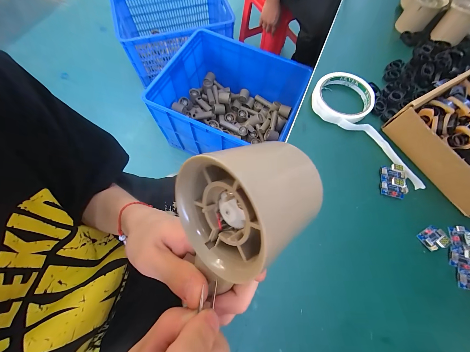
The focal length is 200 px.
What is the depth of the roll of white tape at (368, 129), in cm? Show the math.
Opposite edges: (310, 100), (425, 186)
Physical size ~ 21.7 cm
Size in the image = sqrt((425 - 310)**2 + (186 - 100)**2) = 144 px
Distance from the camera = focal length * physical size / size in the image = 200 * 21.7 / 144 = 30.1 cm
